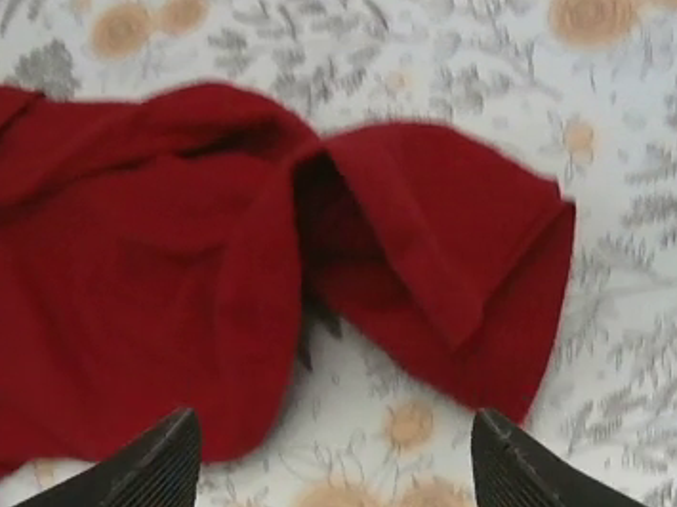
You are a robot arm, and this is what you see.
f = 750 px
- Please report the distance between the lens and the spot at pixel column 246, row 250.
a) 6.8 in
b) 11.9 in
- b
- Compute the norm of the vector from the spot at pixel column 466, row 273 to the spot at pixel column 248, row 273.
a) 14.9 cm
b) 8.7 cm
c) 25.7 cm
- b
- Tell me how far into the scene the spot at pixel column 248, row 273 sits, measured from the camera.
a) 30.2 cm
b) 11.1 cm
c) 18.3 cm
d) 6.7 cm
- a
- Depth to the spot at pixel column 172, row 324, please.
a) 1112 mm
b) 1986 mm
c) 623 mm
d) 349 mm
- d
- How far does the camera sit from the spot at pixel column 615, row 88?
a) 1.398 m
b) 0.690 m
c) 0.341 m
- c
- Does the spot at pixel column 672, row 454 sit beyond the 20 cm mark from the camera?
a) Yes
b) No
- a
